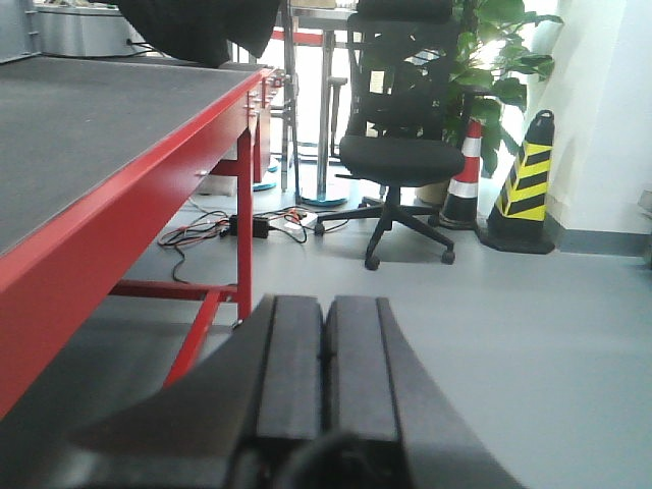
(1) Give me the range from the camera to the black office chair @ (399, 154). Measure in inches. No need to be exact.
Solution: approx. 80 in
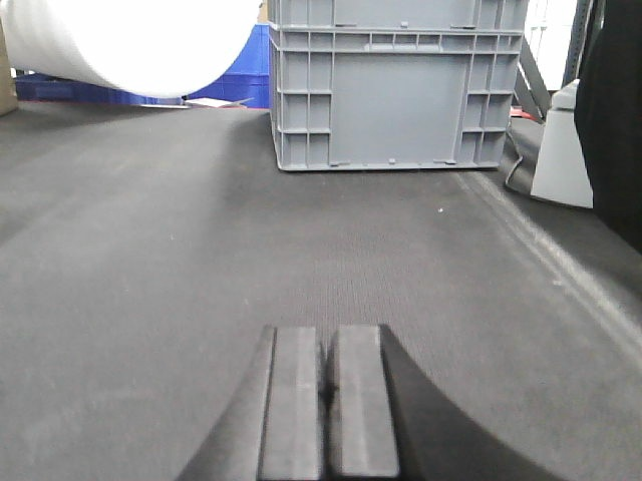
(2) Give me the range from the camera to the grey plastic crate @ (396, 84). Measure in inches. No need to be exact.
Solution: approx. 33 in
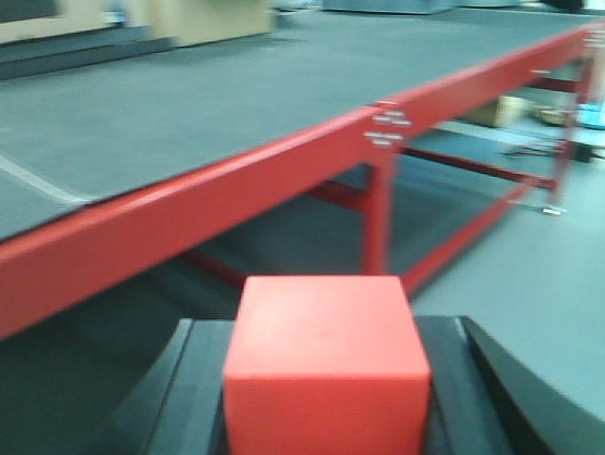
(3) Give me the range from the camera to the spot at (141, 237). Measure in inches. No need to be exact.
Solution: approx. 28 in
